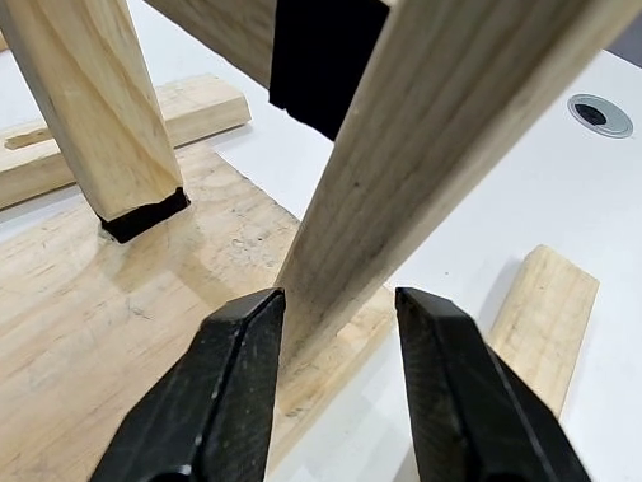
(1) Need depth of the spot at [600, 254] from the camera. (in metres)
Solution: It's about 0.238 metres away.
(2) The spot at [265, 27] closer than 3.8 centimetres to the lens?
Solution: no
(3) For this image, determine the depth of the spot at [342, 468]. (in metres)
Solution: Close to 0.149 metres.
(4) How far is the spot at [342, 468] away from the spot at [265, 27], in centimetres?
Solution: Just about 15.2 centimetres.
